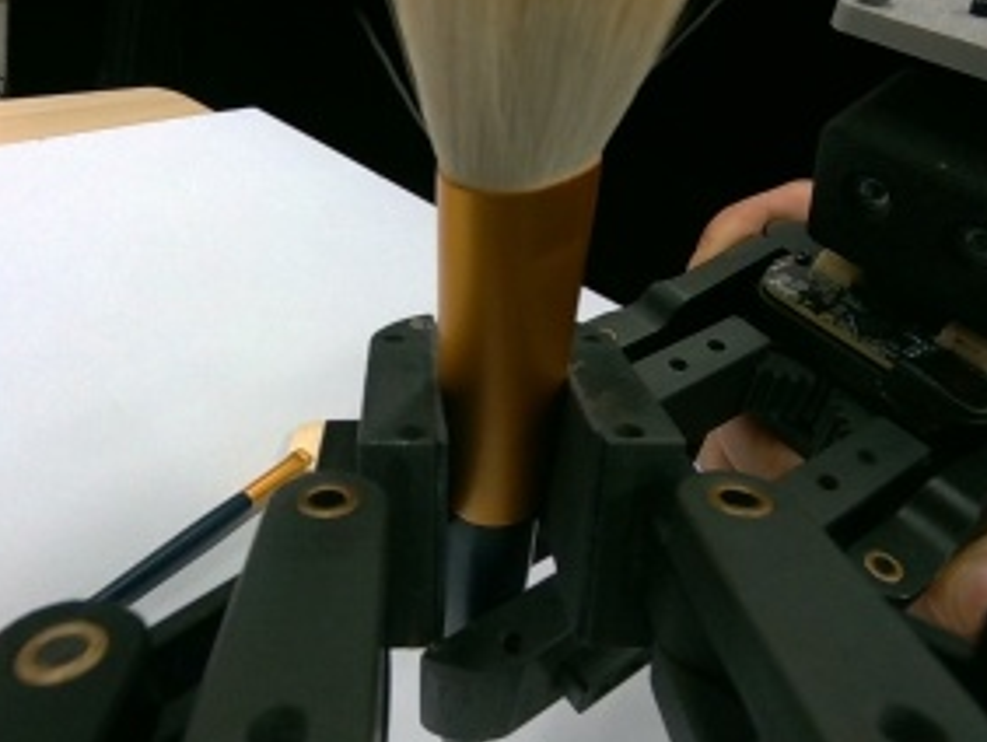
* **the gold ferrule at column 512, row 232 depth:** 7.7 cm.
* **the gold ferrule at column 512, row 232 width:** 1.5 cm.
